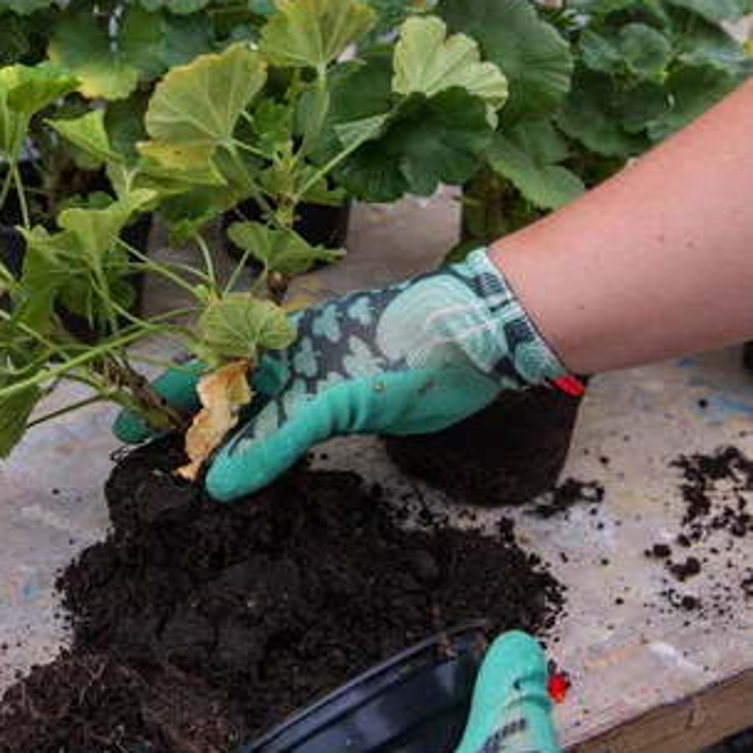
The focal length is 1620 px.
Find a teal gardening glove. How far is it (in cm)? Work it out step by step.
Location: (380, 372)
Edges: (127, 442), (528, 318)
Apparent size = √((528 − 127)² + (442 − 318)²) = 420 px
Physical size ≈ 22.5 cm
Depth = focal length × physical size ÷ apparent size = 1620 × 22.5 ÷ 420 = 86.8 cm
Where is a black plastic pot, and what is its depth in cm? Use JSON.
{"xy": [387, 712], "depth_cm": 72.4}
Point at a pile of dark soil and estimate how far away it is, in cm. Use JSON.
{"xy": [231, 622], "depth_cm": 79.6}
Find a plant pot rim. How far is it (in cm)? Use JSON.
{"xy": [362, 692], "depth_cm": 71.1}
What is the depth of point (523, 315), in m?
0.848
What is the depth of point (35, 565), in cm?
89.7
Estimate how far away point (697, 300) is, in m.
0.812
